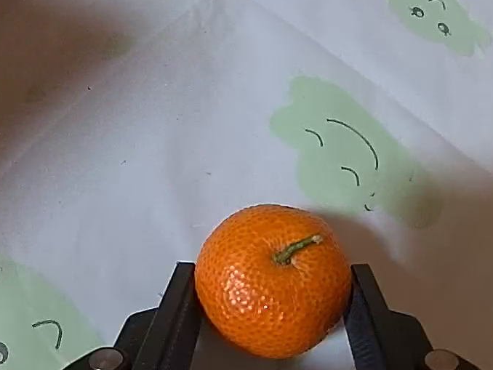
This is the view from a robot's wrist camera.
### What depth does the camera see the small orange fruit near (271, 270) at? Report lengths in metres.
Approximately 0.098 metres.

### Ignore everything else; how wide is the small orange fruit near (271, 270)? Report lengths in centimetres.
Probably around 3.6 centimetres.

